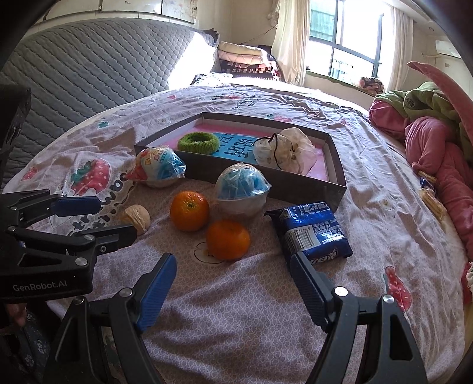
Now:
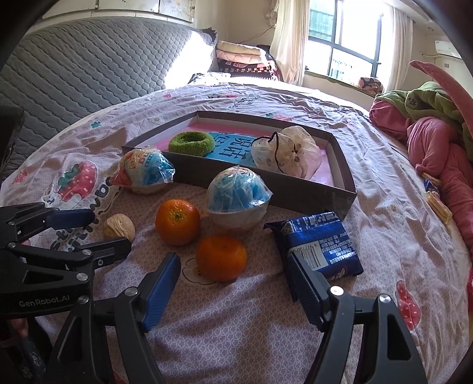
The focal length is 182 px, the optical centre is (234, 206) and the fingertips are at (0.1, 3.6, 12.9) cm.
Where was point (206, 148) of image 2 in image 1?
[213, 147]
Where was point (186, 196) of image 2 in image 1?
[196, 190]
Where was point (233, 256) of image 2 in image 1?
[237, 238]
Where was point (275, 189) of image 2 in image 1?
[274, 183]
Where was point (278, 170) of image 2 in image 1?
[277, 167]
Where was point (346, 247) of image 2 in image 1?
[336, 231]
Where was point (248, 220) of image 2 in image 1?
[250, 206]
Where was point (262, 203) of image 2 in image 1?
[262, 193]
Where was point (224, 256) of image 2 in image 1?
[230, 238]
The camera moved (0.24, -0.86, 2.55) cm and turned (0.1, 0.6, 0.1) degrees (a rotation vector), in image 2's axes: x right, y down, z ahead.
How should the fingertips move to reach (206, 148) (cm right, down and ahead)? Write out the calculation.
Same point in image 1: (213, 147)
Lens distortion: small
Without the rotation = (213, 147) rotated by (-0.1, -0.6, -0.1) degrees = (211, 147)
Shift in x = 211 - 206 = 5 px, too small to triangulate
Depth by eye ~ 24.0 cm
Right of the camera ~ -3.9 cm
Down from the camera ~ -8.1 cm
From the fingertips = (right, down, depth) - fingertips = (-3.9, -8.1, 24.0) - (0.1, 3.6, 12.9) = (-4.0, -11.7, 11.1) cm
Between the fingers? no
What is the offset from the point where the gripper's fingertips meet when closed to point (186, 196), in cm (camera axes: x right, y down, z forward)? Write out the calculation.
Same point in image 1: (196, 190)
Lens distortion: small
Without the rotation = (196, 190) rotated by (-0.1, -0.6, -0.1) degrees = (194, 190)
Shift in x = 194 - 186 = 8 px, too small to triangulate
Depth by eye ~ 18.7 cm
Right of the camera ~ -5.1 cm
Down from the camera ~ -1.0 cm
From the fingertips = (right, down, depth) - fingertips = (-5.1, -1.0, 18.7) - (0.1, 3.6, 12.9) = (-5.2, -4.6, 5.8) cm
Between the fingers? no
